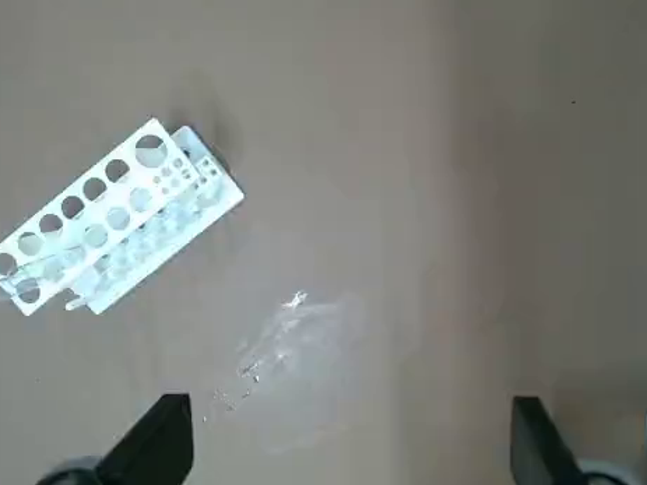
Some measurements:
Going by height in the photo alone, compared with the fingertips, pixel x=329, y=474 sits lower.
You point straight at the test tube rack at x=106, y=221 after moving 26 centimeters left and 1 centimeter up.
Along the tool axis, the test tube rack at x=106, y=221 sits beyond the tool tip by 35 centimeters.
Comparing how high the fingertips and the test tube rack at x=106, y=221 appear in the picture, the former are lower.
